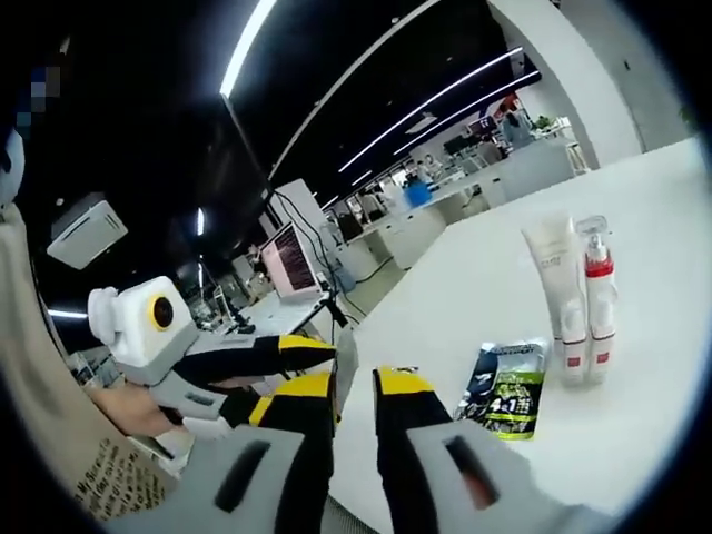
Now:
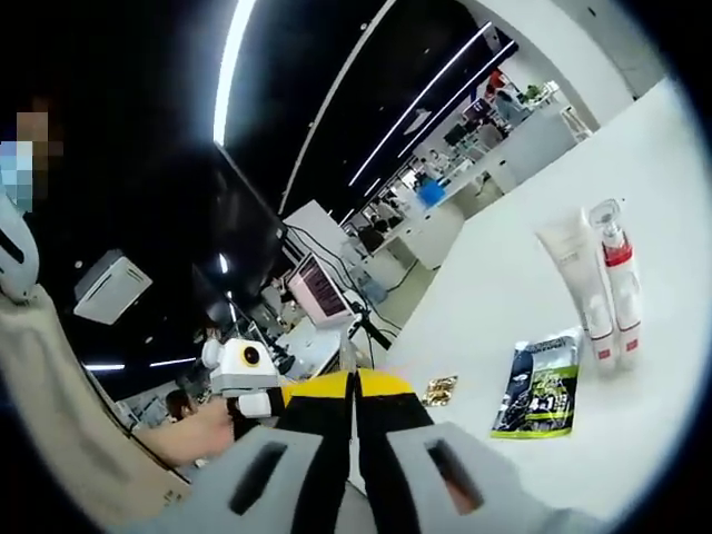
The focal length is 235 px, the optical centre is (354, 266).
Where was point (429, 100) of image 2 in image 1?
[439, 106]
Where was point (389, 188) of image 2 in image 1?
[378, 182]
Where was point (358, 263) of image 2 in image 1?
[332, 249]
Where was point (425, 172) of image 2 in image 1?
[416, 175]
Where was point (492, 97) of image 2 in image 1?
[501, 118]
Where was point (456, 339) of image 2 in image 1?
[421, 332]
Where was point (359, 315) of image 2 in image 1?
[327, 293]
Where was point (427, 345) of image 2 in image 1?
[391, 334]
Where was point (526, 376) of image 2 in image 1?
[490, 376]
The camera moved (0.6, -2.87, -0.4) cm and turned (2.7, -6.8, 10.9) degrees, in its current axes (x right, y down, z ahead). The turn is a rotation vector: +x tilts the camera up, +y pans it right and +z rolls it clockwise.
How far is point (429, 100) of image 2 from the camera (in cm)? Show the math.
Same point in image 1: (439, 106)
Lens distortion: too large to triangulate
Depth: about 424.9 cm
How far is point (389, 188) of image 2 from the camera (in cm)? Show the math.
Same point in image 1: (378, 182)
Lens distortion: small
Without the rotation = (378, 182) rotated by (-2.7, 6.8, -10.9) degrees = (390, 187)
Disparity in x = 390 - 389 = 1 px, too small to triangulate
Depth: about 535.1 cm
